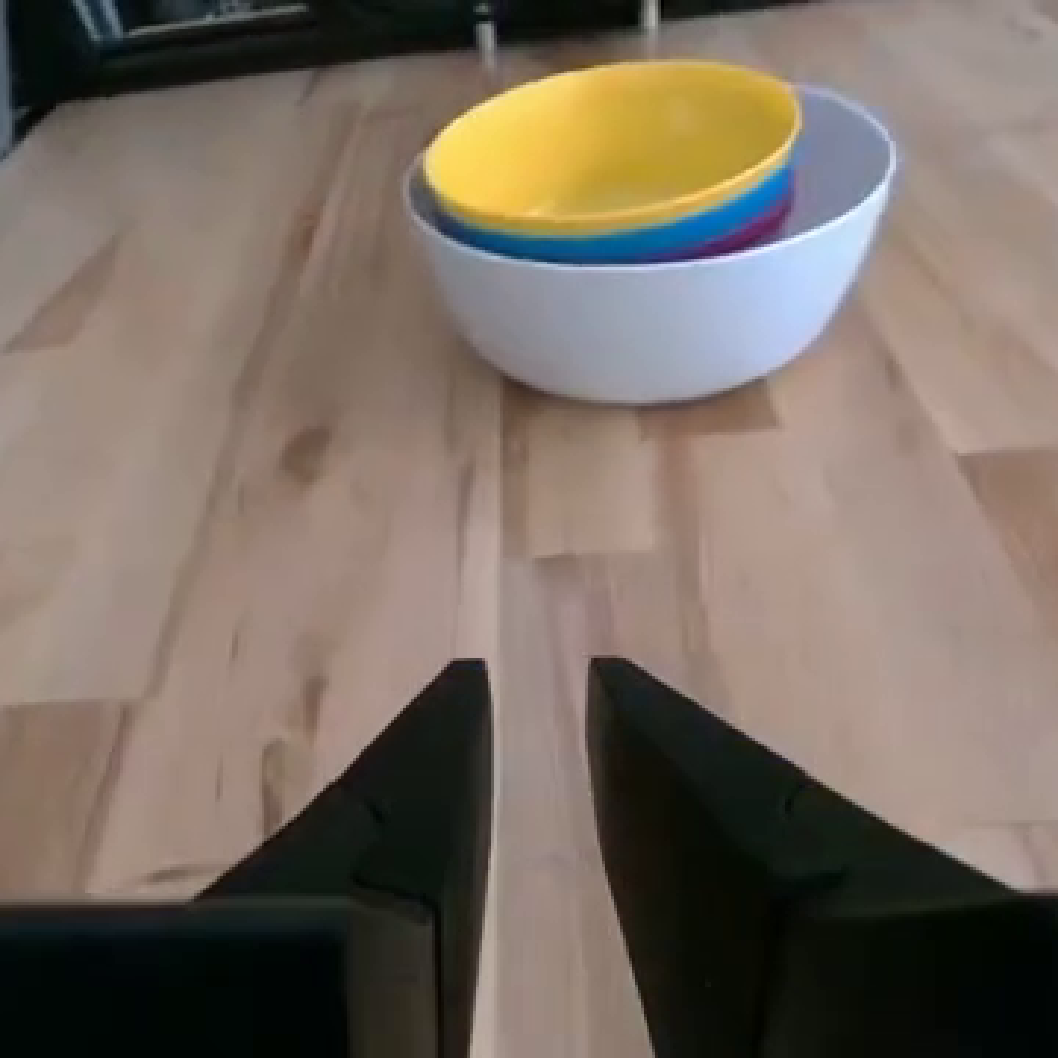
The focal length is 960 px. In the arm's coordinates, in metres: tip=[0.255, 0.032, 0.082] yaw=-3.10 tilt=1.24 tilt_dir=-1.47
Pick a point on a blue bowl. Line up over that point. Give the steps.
Blue bowl: at (665, 239)
Where the gripper would land: below the image
Gap right in the image ≈ 0.047 m
Gap up in the image ≈ 0.190 m
Image right, in the arm's axes = (cos(yaw), sin(yaw)) = (cos(-3.10), sin(-3.10)) = (-0.999, -0.042)
Image up, in the arm's axes = (-sin(yaw), cos(yaw)) = (0.042, -0.999)
Move = gap right × image right + gap up × image up = 0.047 × (-0.999, -0.042) + 0.190 × (0.042, -0.999) = (-0.039, -0.192) m
New position = tip + move = (0.255, 0.032) + (-0.039, -0.192) = (0.216, -0.160) m
Length of the move = √((-0.039)² + (-0.192)²) = 0.196 m
Lined up before the move (within 0.02 m)? 0.196 ≥ 0.02, so no
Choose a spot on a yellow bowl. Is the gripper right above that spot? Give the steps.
Yellow bowl: at (621, 145)
Where the gripper would land: below the image
Gap right in the image ≈ 0.048 m
Gap up in the image ≈ 0.294 m
Image right, in the arm's axes = (cos(yaw), sin(yaw)) = (cos(-3.10), sin(-3.10)) = (-0.999, -0.042)
Image up, in the arm's axes = (-sin(yaw), cos(yaw)) = (0.042, -0.999)
Move = gap right × image right + gap up × image up = 0.048 × (-0.999, -0.042) + 0.294 × (0.042, -0.999) = (-0.036, -0.296) m
New position = tip + move = (0.255, 0.032) + (-0.036, -0.296) = (0.219, -0.264) m
Length of the move = √((-0.036)² + (-0.296)²) = 0.298 m
Lined up (within 0.02 m)? 0.298 ≥ 0.02, so no
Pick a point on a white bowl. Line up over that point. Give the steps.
White bowl: at (606, 333)
Where the gripper would land: below the image
Gap right in the image ≈ 0.029 m
Gap up in the image ≈ 0.185 m
Image right, in the arm's axes = (cos(yaw), sin(yaw)) = (cos(-3.10), sin(-3.10)) = (-0.999, -0.042)
Image up, in the arm's axes = (-sin(yaw), cos(yaw)) = (0.042, -0.999)
Move = gap right × image right + gap up × image up = 0.029 × (-0.999, -0.042) + 0.185 × (0.042, -0.999) = (-0.021, -0.186) m
New position = tip + move = (0.255, 0.032) + (-0.021, -0.186) = (0.234, -0.154) m
Length of the move = √((-0.021)² + (-0.186)²) = 0.187 m
Lined up before the move (within 0.02 m)? 0.187 ≥ 0.02, so no
